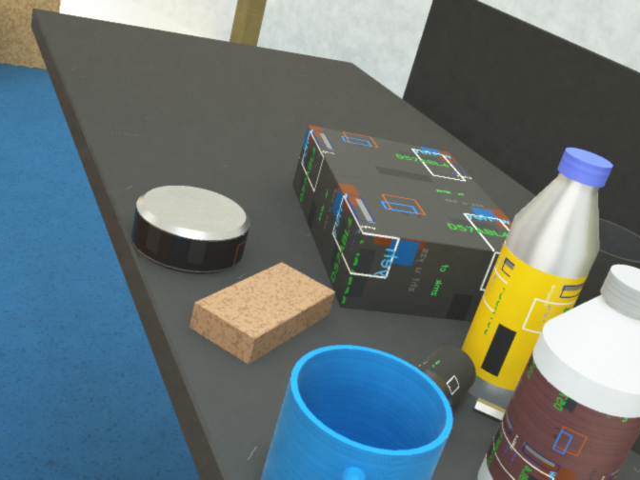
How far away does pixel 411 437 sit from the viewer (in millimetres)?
373

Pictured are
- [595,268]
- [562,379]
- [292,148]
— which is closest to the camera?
[562,379]

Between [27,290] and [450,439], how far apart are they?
1.760 meters

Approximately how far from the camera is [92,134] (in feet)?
2.418

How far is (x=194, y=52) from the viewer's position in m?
1.120

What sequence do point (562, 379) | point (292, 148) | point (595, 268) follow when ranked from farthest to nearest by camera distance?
point (292, 148), point (595, 268), point (562, 379)

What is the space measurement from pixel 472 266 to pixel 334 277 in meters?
0.107

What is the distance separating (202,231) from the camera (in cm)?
53.5

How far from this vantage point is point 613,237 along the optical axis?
23.53 inches

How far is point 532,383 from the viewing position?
380mm

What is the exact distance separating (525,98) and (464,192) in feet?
1.797

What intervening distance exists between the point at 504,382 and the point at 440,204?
185 mm

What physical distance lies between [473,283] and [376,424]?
0.215 metres

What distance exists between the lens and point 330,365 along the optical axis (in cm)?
37.0

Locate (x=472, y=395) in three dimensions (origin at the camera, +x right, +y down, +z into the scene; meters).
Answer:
(0.103, 0.105, 0.499)

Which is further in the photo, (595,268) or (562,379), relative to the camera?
(595,268)

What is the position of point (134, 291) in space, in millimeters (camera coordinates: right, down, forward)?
(-134, 38, 548)

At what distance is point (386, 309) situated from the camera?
0.568 meters

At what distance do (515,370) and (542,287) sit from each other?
0.062 metres

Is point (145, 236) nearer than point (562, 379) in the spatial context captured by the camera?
No

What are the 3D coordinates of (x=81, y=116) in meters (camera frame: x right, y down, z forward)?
(-0.242, -0.125, 0.772)

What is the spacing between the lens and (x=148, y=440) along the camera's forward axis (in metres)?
1.615
